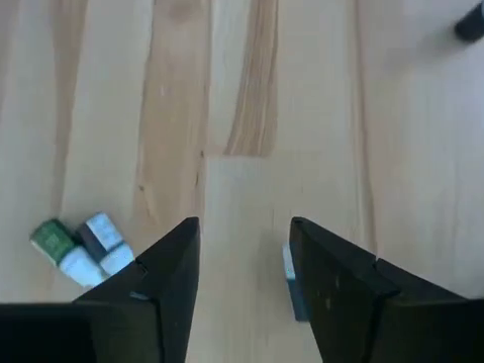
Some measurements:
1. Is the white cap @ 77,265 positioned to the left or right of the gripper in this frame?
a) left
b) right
a)
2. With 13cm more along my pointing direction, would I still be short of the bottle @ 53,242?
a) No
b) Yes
a)
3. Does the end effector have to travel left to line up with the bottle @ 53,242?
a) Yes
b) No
a)
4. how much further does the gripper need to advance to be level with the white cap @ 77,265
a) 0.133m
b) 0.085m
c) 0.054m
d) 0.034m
c)
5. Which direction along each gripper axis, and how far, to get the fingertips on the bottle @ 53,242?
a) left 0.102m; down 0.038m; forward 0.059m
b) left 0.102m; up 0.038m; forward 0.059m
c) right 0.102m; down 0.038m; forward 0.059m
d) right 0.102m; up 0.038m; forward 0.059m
a)
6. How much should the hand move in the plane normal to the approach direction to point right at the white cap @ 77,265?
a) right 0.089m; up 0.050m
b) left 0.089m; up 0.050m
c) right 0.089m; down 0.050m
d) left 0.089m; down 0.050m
d)
